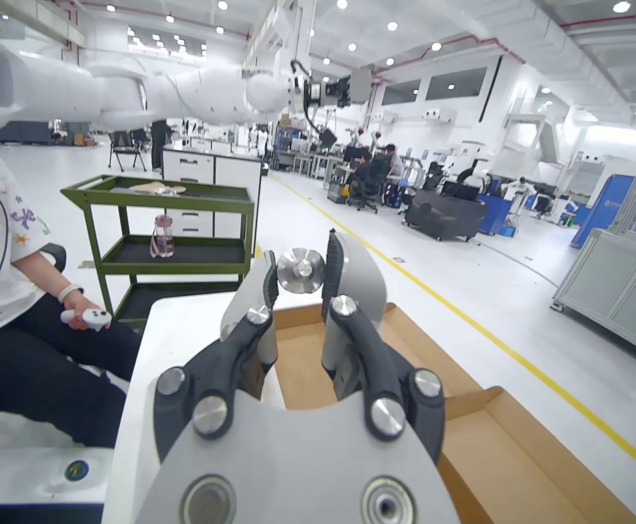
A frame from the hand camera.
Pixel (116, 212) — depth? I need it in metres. 2.55
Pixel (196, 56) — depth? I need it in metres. 5.87
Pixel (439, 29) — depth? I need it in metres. 4.34
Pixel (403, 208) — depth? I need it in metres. 5.07
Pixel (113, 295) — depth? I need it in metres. 1.40
